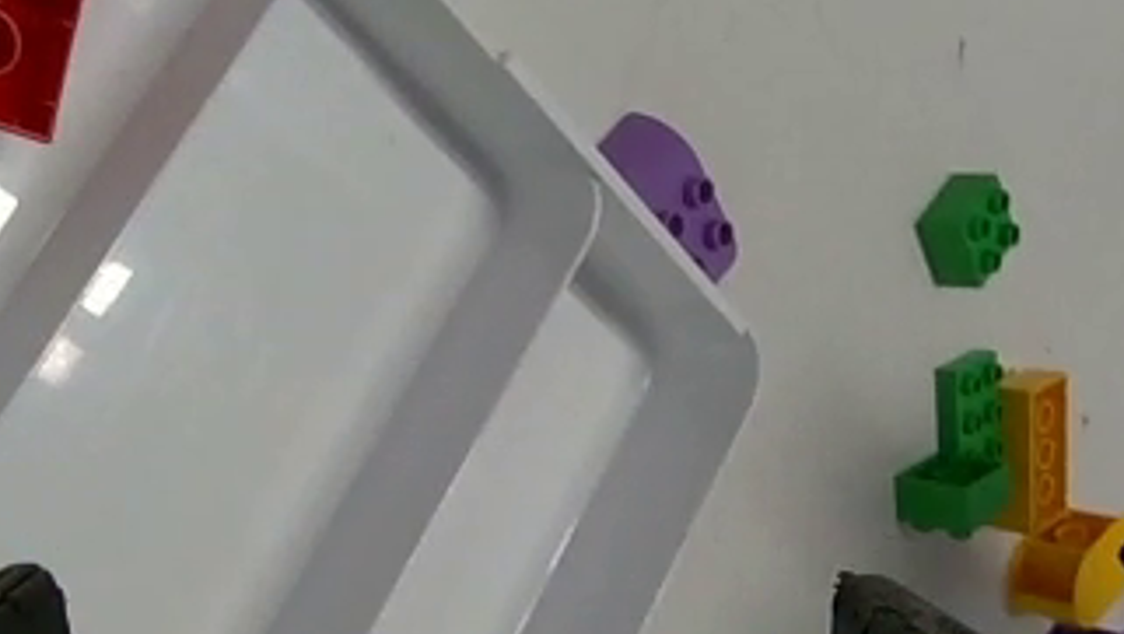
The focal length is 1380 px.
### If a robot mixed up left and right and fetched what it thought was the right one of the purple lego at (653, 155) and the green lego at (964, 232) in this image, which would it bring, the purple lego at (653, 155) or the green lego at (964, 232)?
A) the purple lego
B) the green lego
A)

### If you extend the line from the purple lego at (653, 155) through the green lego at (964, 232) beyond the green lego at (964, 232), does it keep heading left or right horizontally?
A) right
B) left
A)

